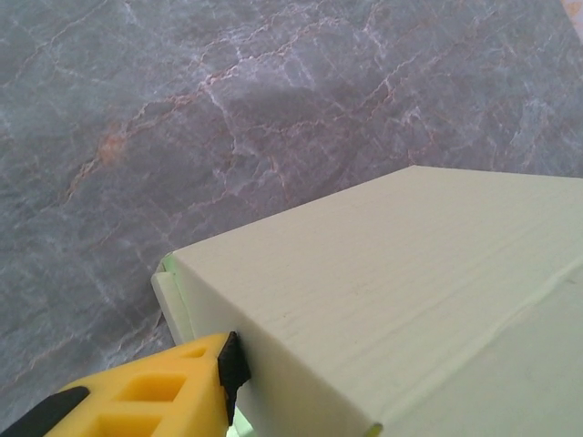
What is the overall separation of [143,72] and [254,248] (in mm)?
129

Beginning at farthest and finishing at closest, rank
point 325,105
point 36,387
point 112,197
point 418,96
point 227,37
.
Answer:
1. point 418,96
2. point 325,105
3. point 227,37
4. point 112,197
5. point 36,387

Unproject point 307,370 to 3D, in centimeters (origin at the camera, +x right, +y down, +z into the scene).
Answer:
(0.4, 2.6, 6.2)

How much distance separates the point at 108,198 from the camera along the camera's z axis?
6.47 inches

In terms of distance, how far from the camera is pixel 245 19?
22.5 centimetres

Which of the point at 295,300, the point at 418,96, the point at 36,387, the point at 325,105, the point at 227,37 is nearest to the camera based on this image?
the point at 295,300

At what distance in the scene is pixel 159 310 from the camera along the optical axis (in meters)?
0.162

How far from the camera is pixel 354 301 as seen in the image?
0.077 metres

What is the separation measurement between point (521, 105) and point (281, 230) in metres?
0.335

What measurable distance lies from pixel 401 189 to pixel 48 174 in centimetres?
15.3

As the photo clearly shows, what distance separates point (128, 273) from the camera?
0.525 feet

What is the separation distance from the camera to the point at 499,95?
13.02 inches

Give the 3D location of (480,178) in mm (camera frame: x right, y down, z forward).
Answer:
(83, -17, 153)

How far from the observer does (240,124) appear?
20.4 centimetres

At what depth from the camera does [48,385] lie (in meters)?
0.138

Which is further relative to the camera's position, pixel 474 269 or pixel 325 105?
pixel 325 105

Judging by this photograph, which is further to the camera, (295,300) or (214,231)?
(214,231)

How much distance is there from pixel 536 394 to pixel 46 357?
160mm

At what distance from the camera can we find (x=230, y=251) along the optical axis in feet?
0.393

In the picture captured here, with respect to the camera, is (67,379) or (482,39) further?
(482,39)

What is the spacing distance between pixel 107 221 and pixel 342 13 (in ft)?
0.734

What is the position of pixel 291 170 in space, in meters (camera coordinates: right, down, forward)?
(0.003, -0.029, 0.211)

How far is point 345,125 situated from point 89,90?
150mm
